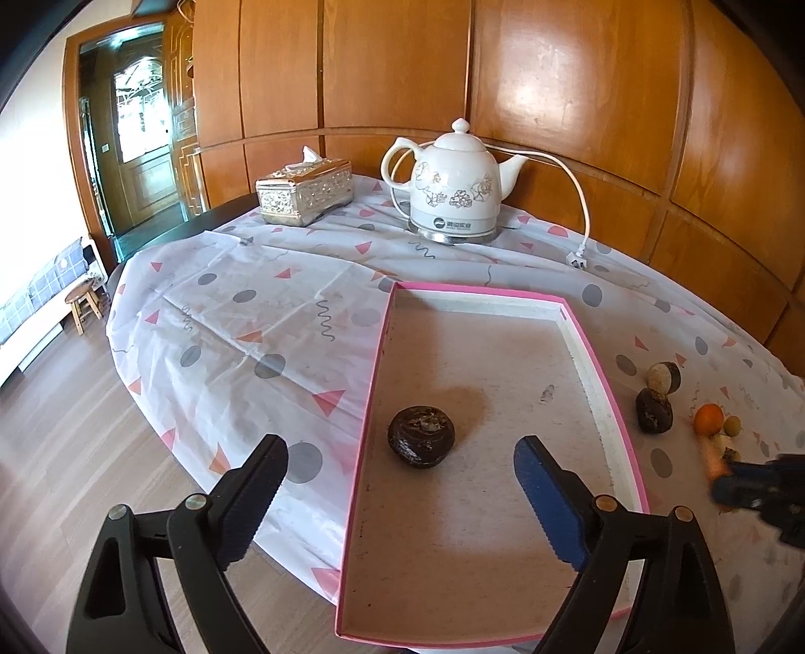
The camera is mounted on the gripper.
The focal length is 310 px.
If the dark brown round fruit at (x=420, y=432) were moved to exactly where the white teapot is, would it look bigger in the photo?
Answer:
No.
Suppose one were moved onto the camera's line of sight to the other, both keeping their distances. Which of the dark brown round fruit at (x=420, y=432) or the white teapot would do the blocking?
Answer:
The dark brown round fruit.
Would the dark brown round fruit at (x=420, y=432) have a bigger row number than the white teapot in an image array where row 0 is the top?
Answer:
Yes.
